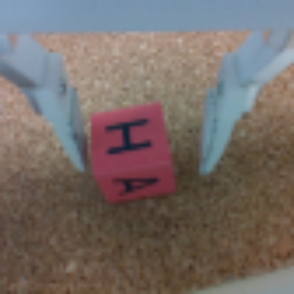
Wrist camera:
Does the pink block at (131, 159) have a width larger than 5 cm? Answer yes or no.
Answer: No.
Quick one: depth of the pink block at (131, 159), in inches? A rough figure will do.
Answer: Approximately 6 in.
